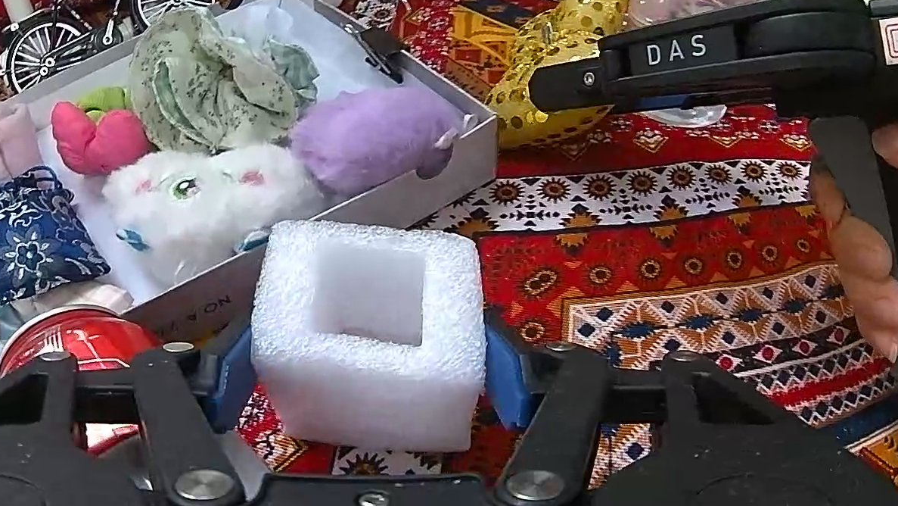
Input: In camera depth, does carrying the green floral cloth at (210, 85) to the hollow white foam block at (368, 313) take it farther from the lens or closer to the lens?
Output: Closer.
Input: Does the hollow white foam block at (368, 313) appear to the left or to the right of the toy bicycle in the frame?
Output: Right.
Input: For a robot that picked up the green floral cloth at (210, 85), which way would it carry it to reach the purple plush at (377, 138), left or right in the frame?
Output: Right.
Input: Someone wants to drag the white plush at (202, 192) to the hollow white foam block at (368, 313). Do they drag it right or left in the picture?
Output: Right.
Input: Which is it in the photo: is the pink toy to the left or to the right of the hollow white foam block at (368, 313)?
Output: Left.
